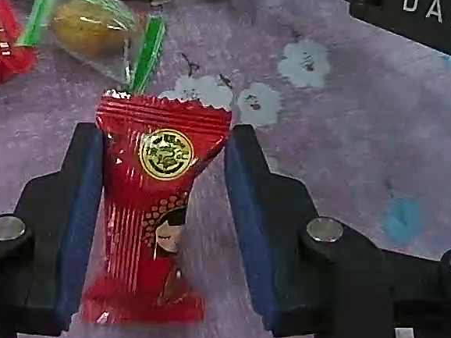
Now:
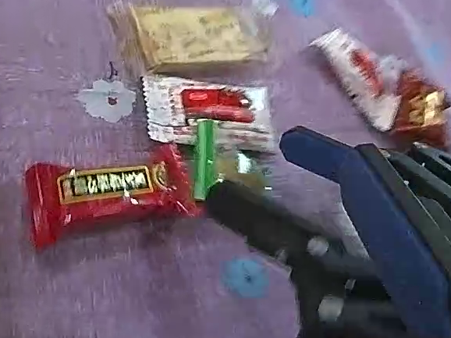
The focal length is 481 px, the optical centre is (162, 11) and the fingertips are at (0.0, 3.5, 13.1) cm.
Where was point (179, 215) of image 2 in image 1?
[9, 71]
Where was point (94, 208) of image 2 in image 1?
out of view
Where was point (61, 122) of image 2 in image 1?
out of view
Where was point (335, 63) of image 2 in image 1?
out of view
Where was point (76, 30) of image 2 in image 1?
out of view
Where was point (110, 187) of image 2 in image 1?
out of view
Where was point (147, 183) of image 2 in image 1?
out of view
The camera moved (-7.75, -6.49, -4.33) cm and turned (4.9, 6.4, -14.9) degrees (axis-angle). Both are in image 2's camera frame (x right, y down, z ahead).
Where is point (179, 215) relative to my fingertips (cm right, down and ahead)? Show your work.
Match in image 1: (9, 71)
Lens distortion: large, but it mostly cancels out here
Corrected for the turn = (9, 71) rotated by (-4.9, -6.4, 14.9) degrees = (-71, 65)
Parallax in x = -71 - 179 = -250 px
Pixels from centre = -71 - 162 = -233 px
Depth = (focal length * move right - pixels from centre * move ahead) / parallax = (481 * (-7.75) - (-233) * (-4.33)) / (-250) = (-3727.75 - 1008.89) / (-250) = -4736.64 / (-250) = 18.9 cm
Right of the camera ~ 0.7 cm
Down from the camera ~ 8.6 cm
From the fingertips = (right, down, depth) - fingertips = (0.7, 8.6, 18.9) - (0.0, 3.5, 13.1) = (0.7, 5.1, 5.8) cm
Between the fingers? no
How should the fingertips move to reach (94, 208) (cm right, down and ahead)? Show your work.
Match in image 1: out of view, so can't triangulate
Depth ~ 16.7 cm
Right of the camera ~ -2.5 cm
Down from the camera ~ 7.3 cm
From the fingertips = (right, down, depth) - fingertips = (-2.5, 7.3, 16.7) - (0.0, 3.5, 13.1) = (-2.5, 3.8, 3.6) cm
Between the fingers? no
